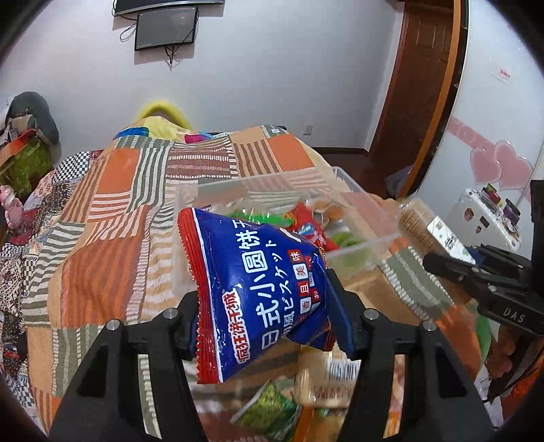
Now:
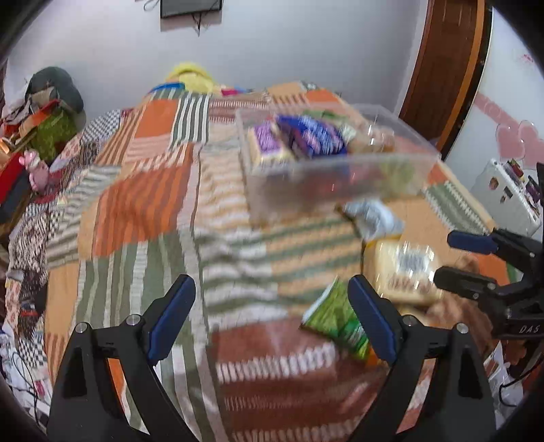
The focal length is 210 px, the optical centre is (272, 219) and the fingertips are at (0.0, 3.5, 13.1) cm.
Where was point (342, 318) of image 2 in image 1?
[269, 419]
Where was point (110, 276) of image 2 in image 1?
[79, 349]
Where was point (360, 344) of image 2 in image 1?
[285, 440]
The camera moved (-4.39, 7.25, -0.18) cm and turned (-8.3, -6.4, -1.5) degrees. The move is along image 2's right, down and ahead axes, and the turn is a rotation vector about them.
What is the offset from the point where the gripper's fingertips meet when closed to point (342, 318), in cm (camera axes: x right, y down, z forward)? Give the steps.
Same point in image 1: (269, 419)
Lens distortion: too large to triangulate
Depth by eye: about 13.2 cm
Right of the camera: about 5.0 cm
Down from the camera: about 7.1 cm
From the fingertips = (right, down, depth) - fingertips = (5.0, 7.1, 13.2) - (0.0, 3.5, 13.1) = (5.0, 3.6, 0.1) cm
If I closed now, would that point be between the fingertips? no
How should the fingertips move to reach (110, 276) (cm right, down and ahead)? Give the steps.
Same point in image 1: (79, 349)
Lens distortion: too large to triangulate
Depth by eye: about 19.6 cm
Right of the camera: about -20.2 cm
Down from the camera: about 7.1 cm
From the fingertips = (right, down, depth) - fingertips = (-20.2, 7.1, 19.6) - (0.0, 3.5, 13.1) = (-20.2, 3.6, 6.5) cm
If I closed now, would that point be between the fingertips? no
